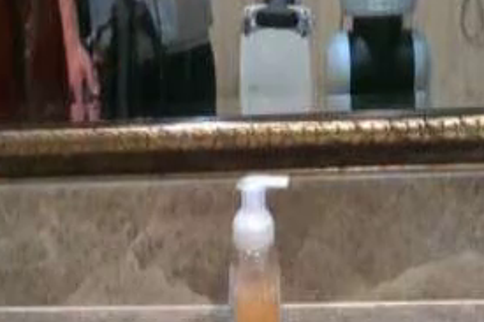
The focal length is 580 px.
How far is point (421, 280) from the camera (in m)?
0.60
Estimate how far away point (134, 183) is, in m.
0.59
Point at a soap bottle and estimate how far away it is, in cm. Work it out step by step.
Position in the image: (256, 273)
Opposite edges: (231, 281), (278, 282)
Size in pixels = sqrt((278 - 231)^2 + (282 - 281)^2) = 47 px
Actual size: about 4.1 cm
Distance = focal length * actual size / size in pixels = 580 * 4.1 / 47 = 50.6 cm
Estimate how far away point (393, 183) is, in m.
0.58
